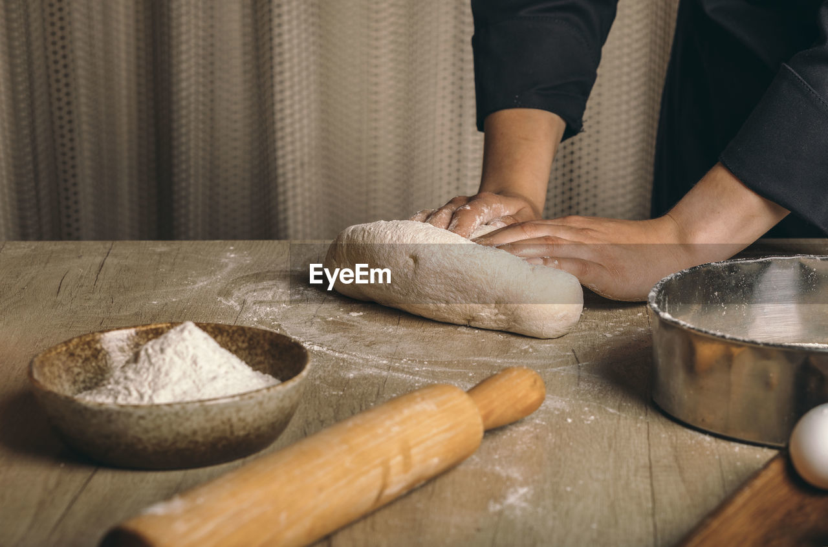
closer one? the kneaded bread dough near column 455, row 280 / the speckled stoneware bowl near column 168, row 419
Options: the speckled stoneware bowl | the kneaded bread dough
the speckled stoneware bowl
Judging true size rather than image size, which is larger, the speckled stoneware bowl near column 168, row 419 or the flour near column 174, row 371?
Options: the speckled stoneware bowl | the flour
the speckled stoneware bowl
